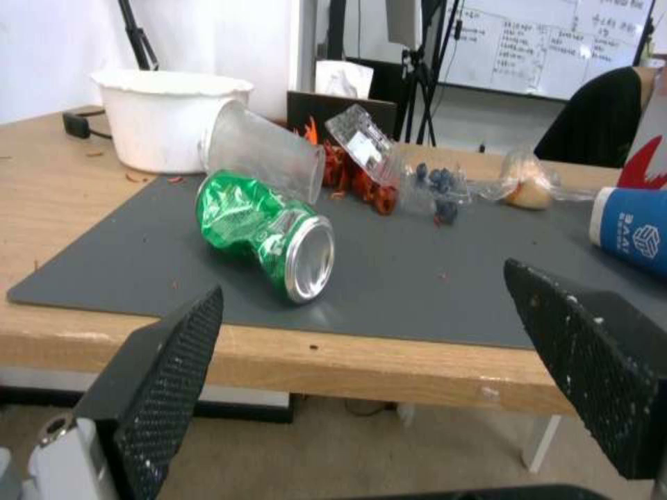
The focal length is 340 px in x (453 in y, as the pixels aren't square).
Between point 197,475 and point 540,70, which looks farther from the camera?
point 540,70

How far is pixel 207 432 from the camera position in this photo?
1.11m

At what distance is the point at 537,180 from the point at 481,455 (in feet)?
2.97

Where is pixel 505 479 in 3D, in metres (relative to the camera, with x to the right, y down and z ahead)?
(0.557, 0.551, 1.086)

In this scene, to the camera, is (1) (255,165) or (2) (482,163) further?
(2) (482,163)

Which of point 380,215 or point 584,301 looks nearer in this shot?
point 584,301

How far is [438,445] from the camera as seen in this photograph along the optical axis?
115.9cm

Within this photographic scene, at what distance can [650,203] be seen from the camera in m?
0.37

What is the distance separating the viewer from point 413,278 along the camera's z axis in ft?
1.07

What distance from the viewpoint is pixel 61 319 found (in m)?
0.23

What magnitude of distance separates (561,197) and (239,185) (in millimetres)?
504

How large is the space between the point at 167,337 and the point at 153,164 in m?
0.45

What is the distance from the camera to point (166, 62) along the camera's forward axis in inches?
30.22

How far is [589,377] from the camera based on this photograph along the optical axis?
81 mm

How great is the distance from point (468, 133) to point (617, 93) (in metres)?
1.23

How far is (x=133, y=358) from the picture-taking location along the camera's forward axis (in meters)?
0.08

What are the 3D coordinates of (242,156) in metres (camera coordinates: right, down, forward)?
(-0.112, -0.089, 0.418)

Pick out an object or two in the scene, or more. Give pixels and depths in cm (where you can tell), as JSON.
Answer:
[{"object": "tipped clear plastic cup", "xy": [261, 149]}, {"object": "dented green can", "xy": [267, 232], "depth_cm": 27.0}]
